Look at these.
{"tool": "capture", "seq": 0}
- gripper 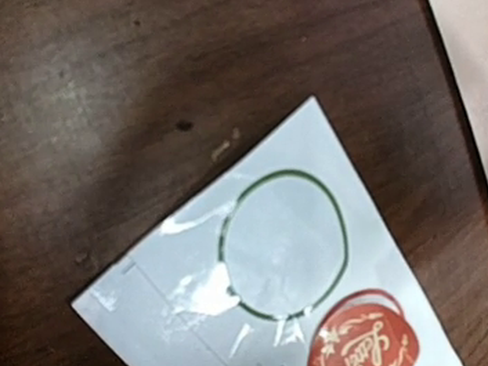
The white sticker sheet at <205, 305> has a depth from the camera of 0.089 m.
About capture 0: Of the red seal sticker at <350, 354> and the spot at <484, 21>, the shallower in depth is the red seal sticker at <350, 354>.
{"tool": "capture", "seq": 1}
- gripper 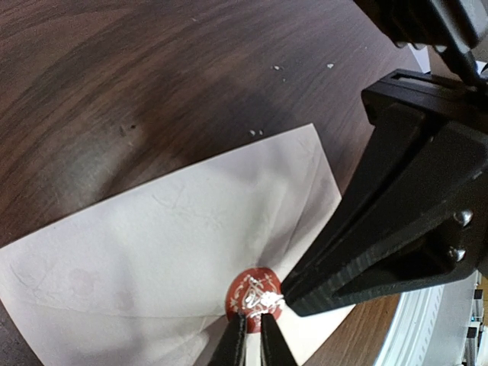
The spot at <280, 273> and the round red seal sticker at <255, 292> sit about 0.016 m from each other.
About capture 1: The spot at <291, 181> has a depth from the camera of 0.124 m.
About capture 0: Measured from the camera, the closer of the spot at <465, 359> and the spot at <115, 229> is the spot at <115, 229>.
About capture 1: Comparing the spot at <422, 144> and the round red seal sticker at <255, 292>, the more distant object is the round red seal sticker at <255, 292>.
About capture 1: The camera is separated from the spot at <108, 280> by 0.072 m.
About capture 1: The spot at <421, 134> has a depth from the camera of 0.069 m.
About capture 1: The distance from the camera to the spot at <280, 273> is 0.111 m.
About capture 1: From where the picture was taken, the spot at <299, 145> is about 0.133 m away.
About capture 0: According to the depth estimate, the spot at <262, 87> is 0.097 m from the camera.
